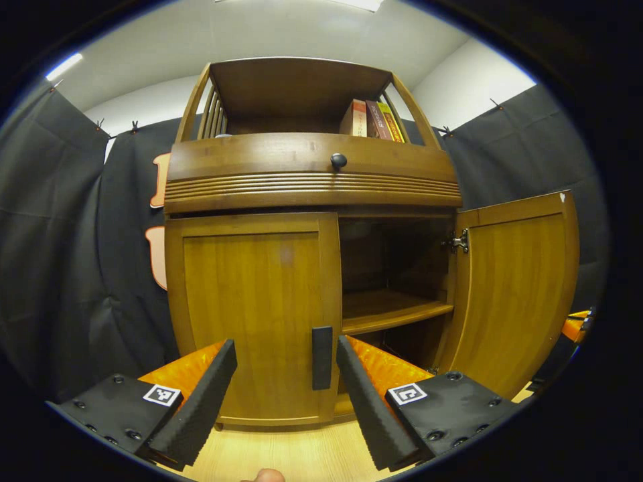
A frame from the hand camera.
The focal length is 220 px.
1. Compare the surface at [200, 209] with the wooden shoe cabinet located at [312, 174]: which one is closer to the camera? Reply in plain English.
Depth-wise, of the surface at [200, 209] and the wooden shoe cabinet located at [312, 174], the nearer is the surface at [200, 209].
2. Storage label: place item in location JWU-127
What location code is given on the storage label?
The location code is JWU-127.
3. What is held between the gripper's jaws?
Nothing, the jaws are open
4. Which is farther from the spot the photo was taken from, the surface at [235, 278] or the surface at [420, 258]? Reply in plain English.
As for the surface at [235, 278] and the surface at [420, 258], the farther away is the surface at [420, 258].
5. What's the depth of the drawer knob located at [338, 161] in this frame (m)? Reply in plain English.
The distance between the lens and the drawer knob located at [338, 161] is 0.329m.
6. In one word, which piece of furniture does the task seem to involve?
Cabinet
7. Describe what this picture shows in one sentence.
A two-jawed gripper faces a brown wooden cabinet with its right door open, a drawer above, and some books on the top shelf, with dark curtains behind it.
